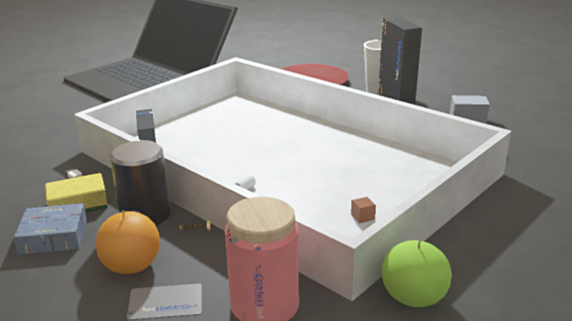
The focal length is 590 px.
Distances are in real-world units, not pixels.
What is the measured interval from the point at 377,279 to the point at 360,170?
273 millimetres

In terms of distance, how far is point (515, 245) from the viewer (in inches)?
31.27

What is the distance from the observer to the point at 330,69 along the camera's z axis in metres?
1.385

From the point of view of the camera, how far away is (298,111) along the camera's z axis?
3.912 ft

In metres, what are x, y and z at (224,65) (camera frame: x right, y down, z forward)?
(-0.131, -0.203, 1.245)

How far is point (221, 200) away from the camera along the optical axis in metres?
0.805

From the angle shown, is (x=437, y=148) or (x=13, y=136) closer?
(x=437, y=148)

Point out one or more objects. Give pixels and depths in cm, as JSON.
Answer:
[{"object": "card", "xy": [164, 301], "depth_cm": 69.5}, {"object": "sponge", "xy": [78, 193], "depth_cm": 85.5}, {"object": "laptop", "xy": [163, 48], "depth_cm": 144.4}, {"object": "box", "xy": [399, 60], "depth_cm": 109.0}]

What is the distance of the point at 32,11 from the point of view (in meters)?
2.074

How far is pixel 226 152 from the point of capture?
1036 mm

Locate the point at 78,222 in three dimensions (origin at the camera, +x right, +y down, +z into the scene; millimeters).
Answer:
(-287, 85, 796)

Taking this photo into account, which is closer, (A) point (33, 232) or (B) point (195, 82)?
(A) point (33, 232)

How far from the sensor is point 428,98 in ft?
4.094

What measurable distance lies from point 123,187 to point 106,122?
1.000 ft

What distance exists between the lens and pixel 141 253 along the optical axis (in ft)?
2.328

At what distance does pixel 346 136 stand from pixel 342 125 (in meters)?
0.048

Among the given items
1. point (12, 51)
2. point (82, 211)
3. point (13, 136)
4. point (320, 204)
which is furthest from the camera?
point (12, 51)

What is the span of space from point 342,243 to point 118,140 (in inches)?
17.61
